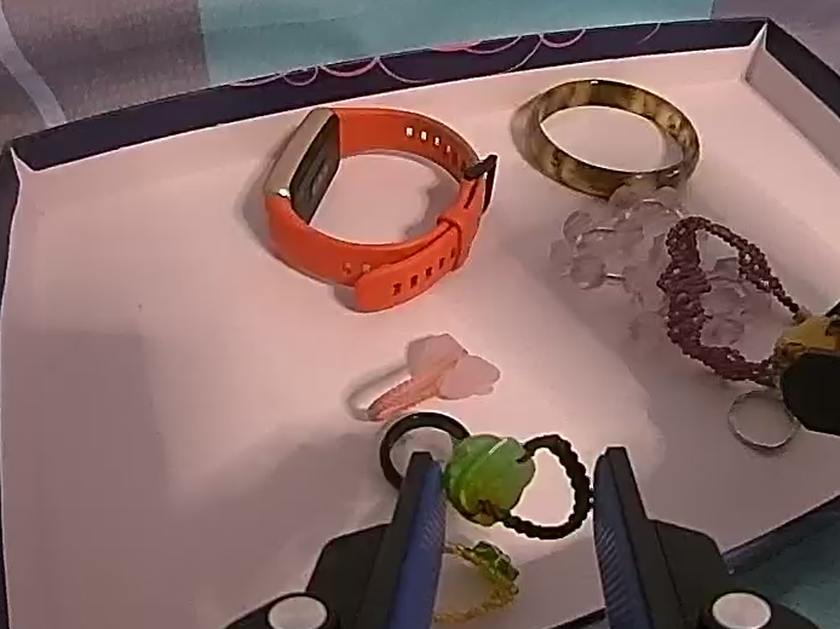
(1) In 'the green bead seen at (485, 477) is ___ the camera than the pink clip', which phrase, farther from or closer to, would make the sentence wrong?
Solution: farther from
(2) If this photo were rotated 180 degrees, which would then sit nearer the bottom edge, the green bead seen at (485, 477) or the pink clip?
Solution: the pink clip
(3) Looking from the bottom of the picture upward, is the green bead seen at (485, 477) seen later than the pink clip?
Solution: no
